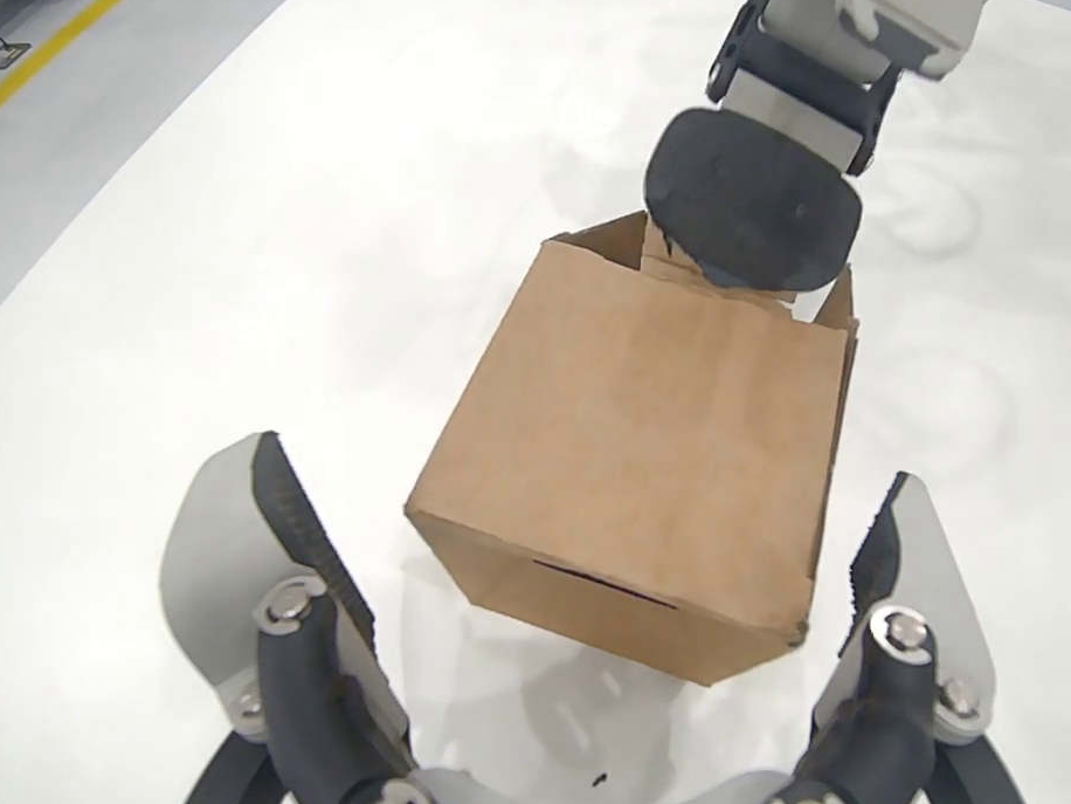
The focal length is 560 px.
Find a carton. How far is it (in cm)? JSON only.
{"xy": [627, 474], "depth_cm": 12.1}
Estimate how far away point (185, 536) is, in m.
0.081
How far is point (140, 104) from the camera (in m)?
1.273
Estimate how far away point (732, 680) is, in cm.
17.2
